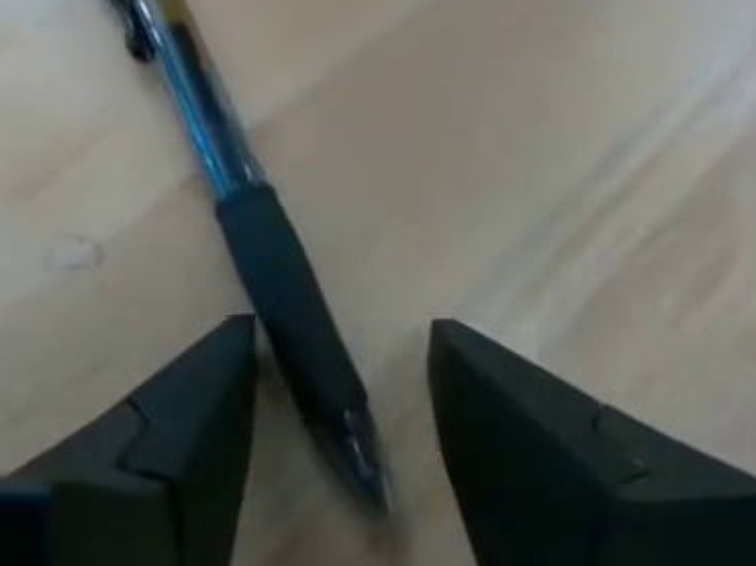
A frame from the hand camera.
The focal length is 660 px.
Question: From where the fingers are now, what move reaches the dark pen at column 227, row 201? Give all three directions. Write numbers in words.
Answer: left: twenty millimetres, up: twenty-six millimetres and forward: zero millimetres

